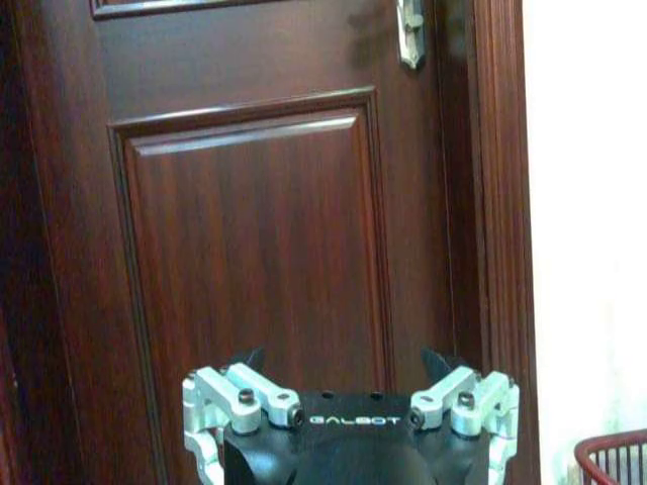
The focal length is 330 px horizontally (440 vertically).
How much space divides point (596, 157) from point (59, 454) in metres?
0.88

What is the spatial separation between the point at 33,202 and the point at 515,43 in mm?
721

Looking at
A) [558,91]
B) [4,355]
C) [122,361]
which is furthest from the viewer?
[122,361]

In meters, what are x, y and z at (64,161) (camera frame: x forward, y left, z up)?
(0.509, 0.410, 0.098)

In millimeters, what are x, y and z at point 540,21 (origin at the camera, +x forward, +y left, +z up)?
(475, -310, 244)

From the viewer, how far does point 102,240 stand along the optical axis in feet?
1.72

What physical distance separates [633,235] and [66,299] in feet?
2.92

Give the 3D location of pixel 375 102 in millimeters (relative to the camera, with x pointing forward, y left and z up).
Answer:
(556, -81, 181)

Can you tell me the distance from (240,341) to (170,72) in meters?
0.35

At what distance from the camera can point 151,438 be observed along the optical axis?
552 mm

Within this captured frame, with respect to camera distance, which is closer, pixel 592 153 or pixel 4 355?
pixel 4 355

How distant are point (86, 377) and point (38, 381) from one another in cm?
6.5

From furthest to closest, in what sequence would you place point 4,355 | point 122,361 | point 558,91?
point 122,361, point 558,91, point 4,355

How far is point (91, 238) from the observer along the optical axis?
1.709 feet

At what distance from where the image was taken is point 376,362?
58.6 cm

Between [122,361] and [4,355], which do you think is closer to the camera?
[4,355]

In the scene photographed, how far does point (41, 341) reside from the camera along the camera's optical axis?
484mm

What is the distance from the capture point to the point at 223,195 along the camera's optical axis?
54.1 cm

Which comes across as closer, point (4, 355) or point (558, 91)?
point (4, 355)

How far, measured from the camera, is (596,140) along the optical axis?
0.49 m

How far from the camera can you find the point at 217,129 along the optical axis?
1.752 feet

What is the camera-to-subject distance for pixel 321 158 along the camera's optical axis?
1.818 feet

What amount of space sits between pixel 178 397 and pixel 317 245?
1.001ft
